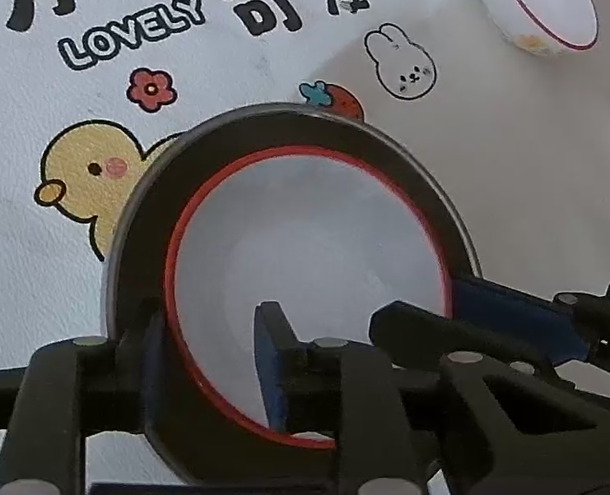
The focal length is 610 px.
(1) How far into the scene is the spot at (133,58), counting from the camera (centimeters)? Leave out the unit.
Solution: 22.2
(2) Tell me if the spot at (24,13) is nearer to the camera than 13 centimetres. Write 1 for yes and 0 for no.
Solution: 0
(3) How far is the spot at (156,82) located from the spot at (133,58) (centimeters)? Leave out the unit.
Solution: 1.3
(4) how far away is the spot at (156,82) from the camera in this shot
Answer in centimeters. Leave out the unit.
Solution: 22.4
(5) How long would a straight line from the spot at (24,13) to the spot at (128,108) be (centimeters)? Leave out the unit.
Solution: 5.6
